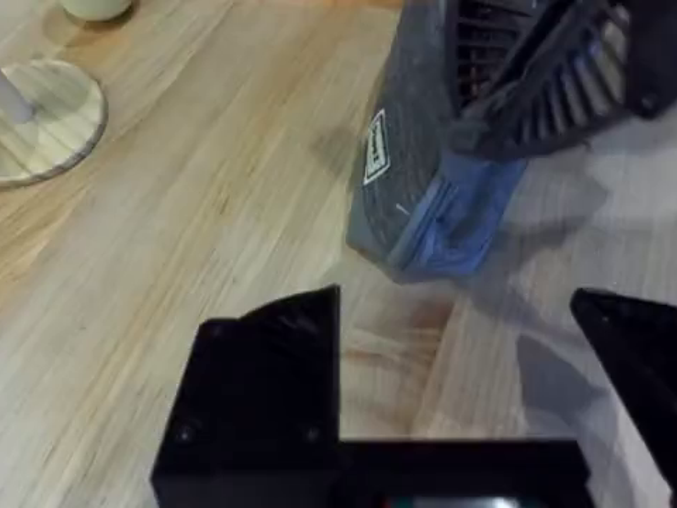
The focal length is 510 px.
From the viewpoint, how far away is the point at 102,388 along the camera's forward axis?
261 millimetres

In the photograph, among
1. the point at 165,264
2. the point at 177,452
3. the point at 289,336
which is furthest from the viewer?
the point at 165,264

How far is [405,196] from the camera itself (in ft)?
0.802

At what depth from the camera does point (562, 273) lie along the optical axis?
28.6 cm

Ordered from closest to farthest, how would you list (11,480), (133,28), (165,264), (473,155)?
(473,155), (11,480), (165,264), (133,28)

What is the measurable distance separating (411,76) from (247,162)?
0.125m

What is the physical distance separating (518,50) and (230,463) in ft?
0.522

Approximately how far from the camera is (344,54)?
0.367 m

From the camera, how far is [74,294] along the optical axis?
28.5cm

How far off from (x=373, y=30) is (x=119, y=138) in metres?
0.194

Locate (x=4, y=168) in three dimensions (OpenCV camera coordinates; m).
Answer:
(-0.203, -0.052, 0.315)

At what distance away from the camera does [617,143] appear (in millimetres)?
326

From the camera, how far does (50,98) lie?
340mm

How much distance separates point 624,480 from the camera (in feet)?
0.776

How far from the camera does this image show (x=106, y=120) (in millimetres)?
340

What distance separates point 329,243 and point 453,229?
3.00 inches

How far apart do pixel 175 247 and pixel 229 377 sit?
174mm

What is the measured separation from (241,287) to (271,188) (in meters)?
0.067

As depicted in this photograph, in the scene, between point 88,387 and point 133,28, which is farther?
point 133,28

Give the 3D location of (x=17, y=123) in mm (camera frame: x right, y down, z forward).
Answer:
(-204, -83, 329)

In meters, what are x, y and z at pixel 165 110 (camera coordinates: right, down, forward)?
(-0.115, -0.096, 0.345)

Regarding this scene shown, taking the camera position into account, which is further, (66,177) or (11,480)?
(66,177)

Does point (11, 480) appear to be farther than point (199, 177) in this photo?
No
